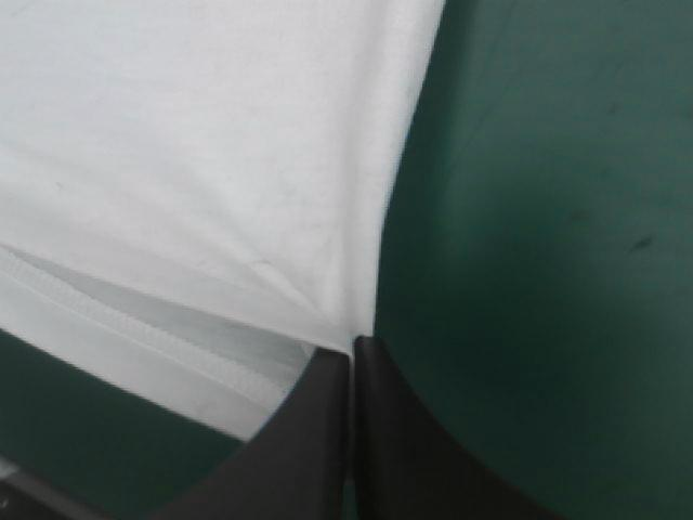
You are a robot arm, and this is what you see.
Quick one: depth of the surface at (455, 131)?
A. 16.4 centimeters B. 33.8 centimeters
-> A.
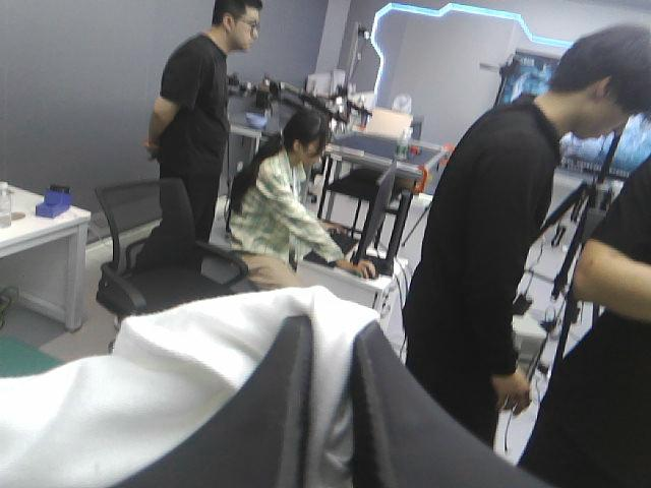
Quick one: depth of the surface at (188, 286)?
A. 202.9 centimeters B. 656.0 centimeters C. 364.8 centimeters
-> A.
